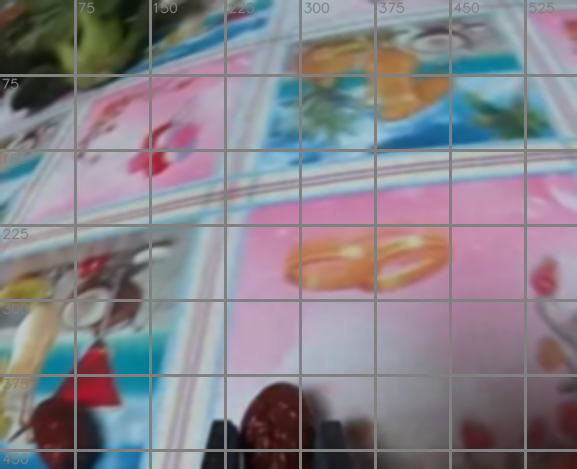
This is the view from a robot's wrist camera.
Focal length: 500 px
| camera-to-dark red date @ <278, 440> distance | 111 mm |
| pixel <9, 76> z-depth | 334 mm |
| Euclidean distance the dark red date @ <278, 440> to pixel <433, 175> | 113 mm |
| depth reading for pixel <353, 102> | 227 mm |
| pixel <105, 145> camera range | 279 mm |
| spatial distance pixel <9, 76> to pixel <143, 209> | 222 mm |
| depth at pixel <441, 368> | 129 mm |
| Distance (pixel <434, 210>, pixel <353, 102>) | 82 mm |
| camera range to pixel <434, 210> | 168 mm |
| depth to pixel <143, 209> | 219 mm |
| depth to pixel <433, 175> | 180 mm |
